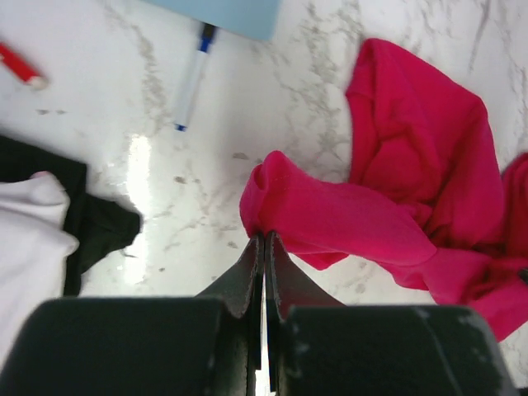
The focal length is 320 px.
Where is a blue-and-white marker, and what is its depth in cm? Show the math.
Position in the image: (184, 110)
Endpoints: (178, 130), (210, 24)
Span in pixels = √((210 - 178)² + (130 - 24)²) = 111 px
Physical span ≈ 9.5 cm
Distance = focal length × physical span / span in pixels = 320 × 9.5 / 111 = 27.4 cm
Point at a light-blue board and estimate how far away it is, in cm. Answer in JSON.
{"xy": [250, 18], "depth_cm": 28.2}
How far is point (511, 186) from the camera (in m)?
0.390
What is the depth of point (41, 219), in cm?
23.0
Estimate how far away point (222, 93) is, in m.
0.299
